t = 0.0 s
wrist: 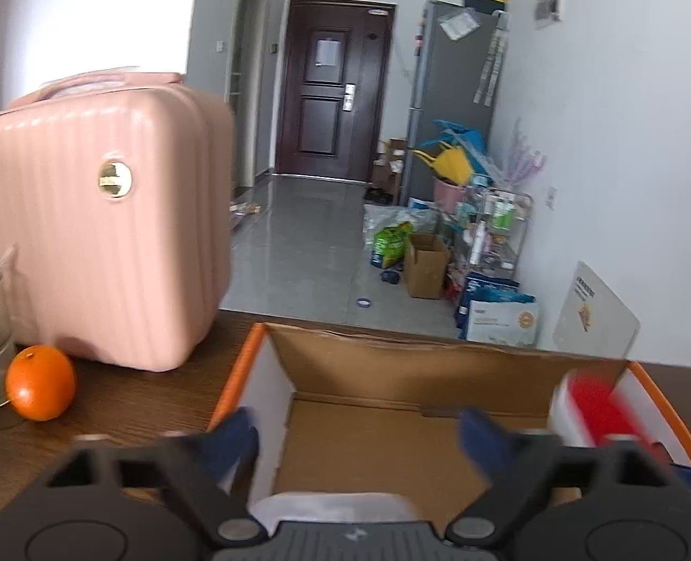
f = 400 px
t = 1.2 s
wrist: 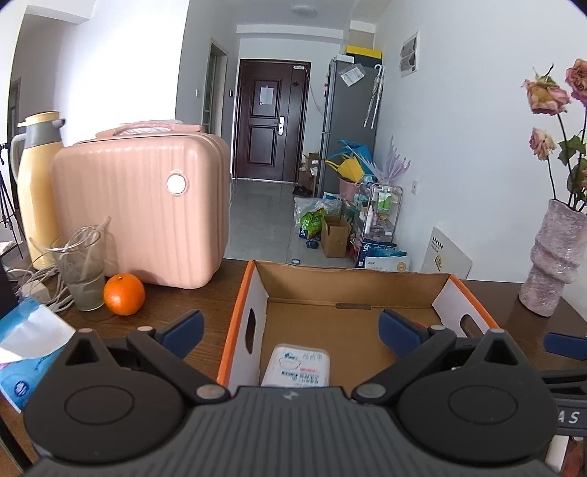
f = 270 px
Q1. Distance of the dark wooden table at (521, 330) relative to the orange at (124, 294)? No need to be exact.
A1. around 66 cm

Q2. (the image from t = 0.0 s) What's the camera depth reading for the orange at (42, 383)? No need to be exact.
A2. around 23 cm

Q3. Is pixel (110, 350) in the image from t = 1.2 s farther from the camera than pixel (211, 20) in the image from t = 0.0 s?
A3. no

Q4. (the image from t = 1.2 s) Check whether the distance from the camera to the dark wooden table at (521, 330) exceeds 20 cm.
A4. yes

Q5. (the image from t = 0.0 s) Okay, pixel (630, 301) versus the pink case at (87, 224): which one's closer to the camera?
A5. the pink case at (87, 224)

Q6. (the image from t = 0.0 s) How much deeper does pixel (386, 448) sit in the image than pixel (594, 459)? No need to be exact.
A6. around 20 cm

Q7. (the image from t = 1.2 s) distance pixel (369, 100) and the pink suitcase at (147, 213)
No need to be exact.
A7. around 278 cm

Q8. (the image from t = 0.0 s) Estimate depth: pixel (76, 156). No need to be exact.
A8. around 22 cm

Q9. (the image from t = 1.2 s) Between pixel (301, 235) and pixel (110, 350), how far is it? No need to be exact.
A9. around 248 cm

